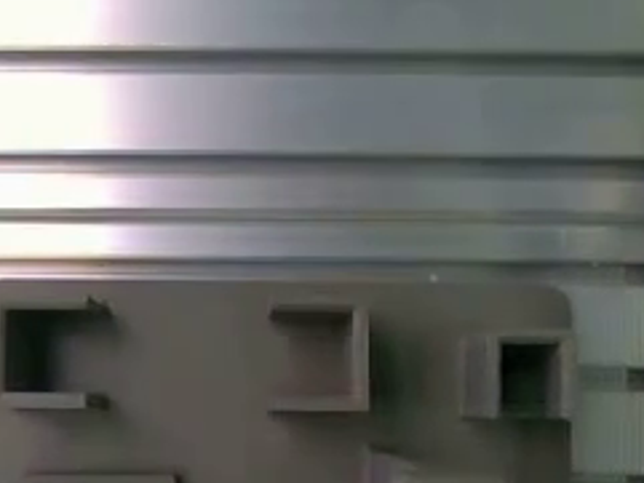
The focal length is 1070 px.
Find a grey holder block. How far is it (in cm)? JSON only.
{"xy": [522, 374], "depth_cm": 37.6}
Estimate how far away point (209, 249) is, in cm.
39.9
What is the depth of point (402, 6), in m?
0.402
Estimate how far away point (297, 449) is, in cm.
38.8
